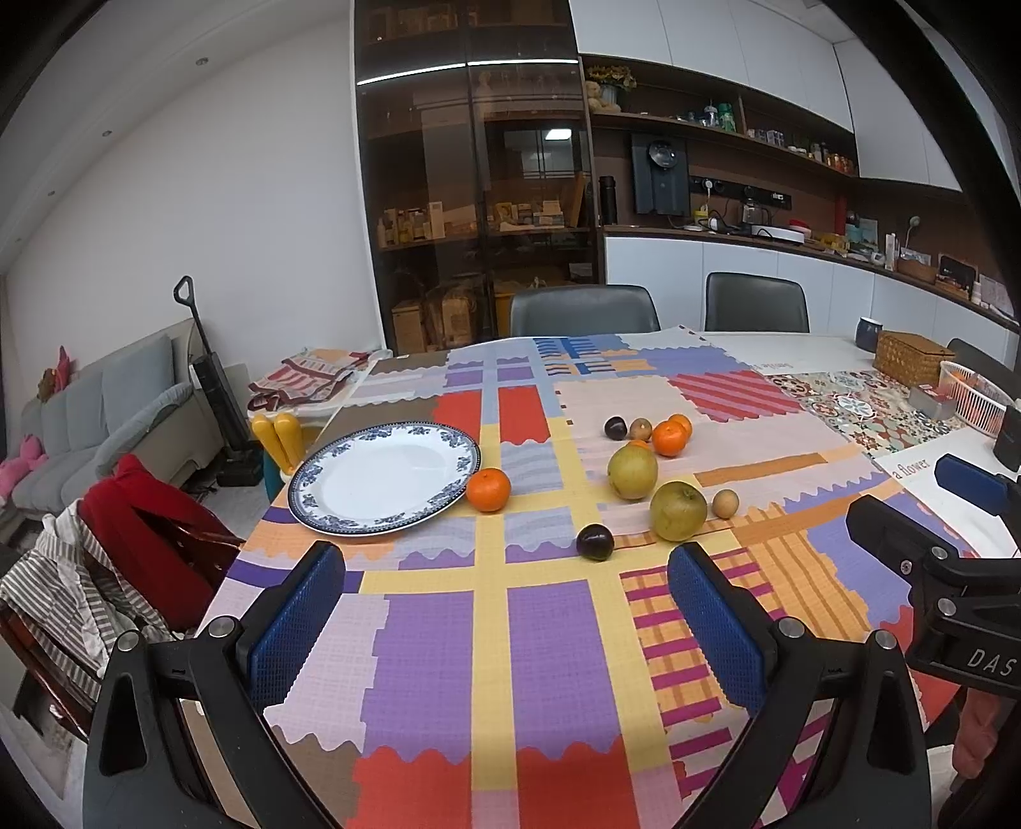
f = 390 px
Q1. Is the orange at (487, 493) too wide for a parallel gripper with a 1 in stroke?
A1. Yep.

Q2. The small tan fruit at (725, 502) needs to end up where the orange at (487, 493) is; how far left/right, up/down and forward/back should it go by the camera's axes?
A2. Left: 8.3 in, up: 0.3 in, forward: 1.5 in.

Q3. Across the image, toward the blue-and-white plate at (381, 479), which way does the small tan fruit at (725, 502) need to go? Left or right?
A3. Left.

